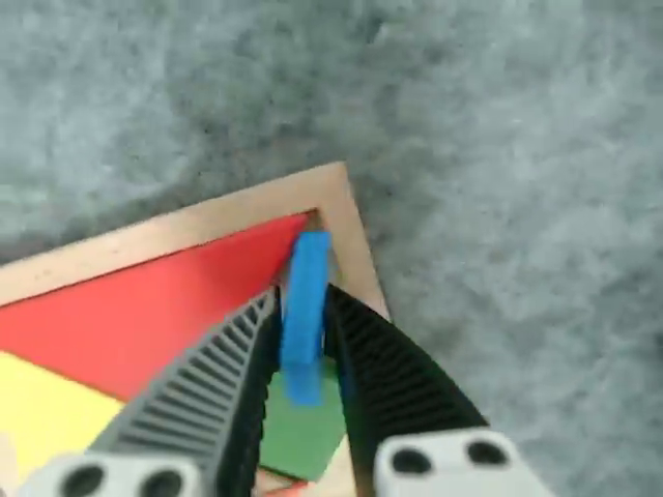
Measure the straight-line distance from the flat red triangle seen at x=155, y=310 to the spot at pixel x=97, y=318. No need to be exact. Tell me briefly.
Answer: My estimate is 16 millimeters.
distance camera the flat red triangle seen at x=155, y=310
No need to be exact. Tell me briefly.
Answer: It's 126 millimeters away.
Report the point-to-point distance between the spot at pixel x=634, y=292 and the spot at pixel x=521, y=265. No need to be exact. Tell me briefly.
Answer: Somewhere around 33 millimeters.
How far back from the lens is the spot at pixel x=634, y=292? No need to be exact. Tell me briefly.
Answer: Looks like 129 millimeters.
How far apart, point to point, are the spot at pixel x=140, y=70 and the spot at pixel x=210, y=96? No need to be exact. Tell me briefly.
Answer: They're about 18 millimeters apart.
How far is the spot at pixel x=565, y=188 to the spot at pixel x=289, y=239? No need to be exact. Tell me briefly.
Answer: Close to 72 millimeters.
